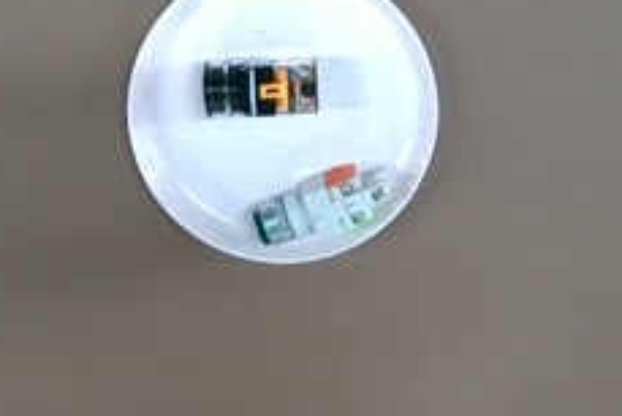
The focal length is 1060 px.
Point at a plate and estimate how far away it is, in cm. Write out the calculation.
Position in the image: (283, 9)
Opposite edges: (129, 111), (438, 111)
Apparent span = 438 − 129 = 309 px
True span ≈ 18.6 cm
Distance from the camera = focal length × true span ÷ apparent span = 1060 × 18.6 ÷ 309 = 63.8 cm
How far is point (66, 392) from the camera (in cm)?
69.8
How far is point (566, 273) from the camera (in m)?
0.656
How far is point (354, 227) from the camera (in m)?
0.623
